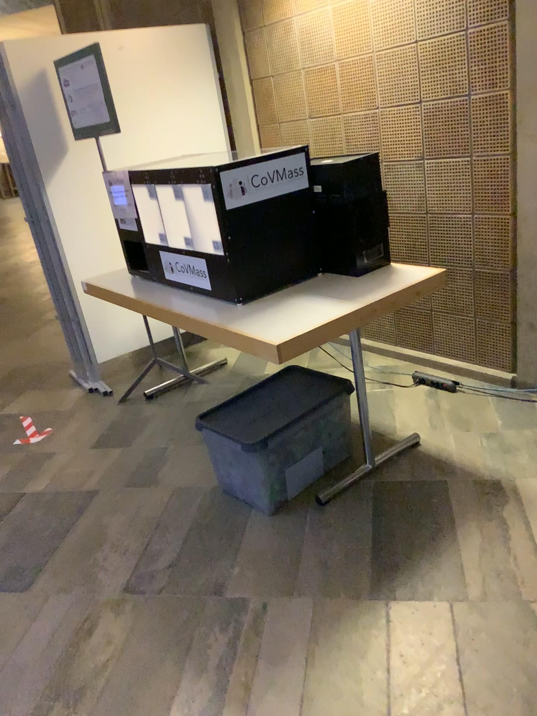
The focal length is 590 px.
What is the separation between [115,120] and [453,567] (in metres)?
2.58

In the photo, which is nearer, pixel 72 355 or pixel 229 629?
pixel 229 629

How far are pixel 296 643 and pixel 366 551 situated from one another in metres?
0.41

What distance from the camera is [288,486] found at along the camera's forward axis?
7.51ft

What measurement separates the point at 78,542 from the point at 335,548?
986 millimetres

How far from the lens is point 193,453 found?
8.98ft

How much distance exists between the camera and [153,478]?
2.59m

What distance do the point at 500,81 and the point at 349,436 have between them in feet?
5.11

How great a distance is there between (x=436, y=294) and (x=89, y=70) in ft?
6.53

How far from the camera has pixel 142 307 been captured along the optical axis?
2.52 meters

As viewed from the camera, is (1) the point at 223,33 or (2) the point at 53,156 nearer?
(2) the point at 53,156

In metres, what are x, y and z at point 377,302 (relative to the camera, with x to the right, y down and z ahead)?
(0.39, -0.17, 2.08)

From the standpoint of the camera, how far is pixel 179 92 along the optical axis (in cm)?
357

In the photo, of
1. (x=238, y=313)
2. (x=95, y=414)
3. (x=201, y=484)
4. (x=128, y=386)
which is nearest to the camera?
(x=238, y=313)

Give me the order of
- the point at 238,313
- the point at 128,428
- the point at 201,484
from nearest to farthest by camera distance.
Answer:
the point at 238,313 → the point at 201,484 → the point at 128,428

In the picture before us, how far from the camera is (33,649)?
1.81m

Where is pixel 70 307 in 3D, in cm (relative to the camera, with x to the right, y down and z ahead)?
(-117, -25, 351)

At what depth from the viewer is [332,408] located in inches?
92.7

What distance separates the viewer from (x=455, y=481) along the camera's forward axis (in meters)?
2.25

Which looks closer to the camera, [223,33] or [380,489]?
[380,489]

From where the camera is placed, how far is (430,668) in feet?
5.08

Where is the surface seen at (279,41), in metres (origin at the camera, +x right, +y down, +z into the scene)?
(0.07, -1.66, 3.19)

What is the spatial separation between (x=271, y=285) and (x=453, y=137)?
111cm
